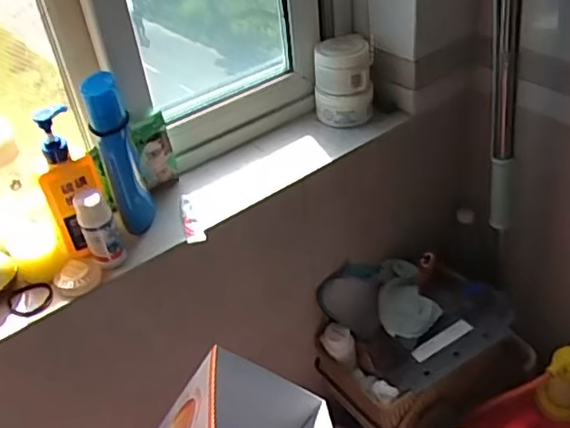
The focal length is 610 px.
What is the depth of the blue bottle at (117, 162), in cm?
79.4
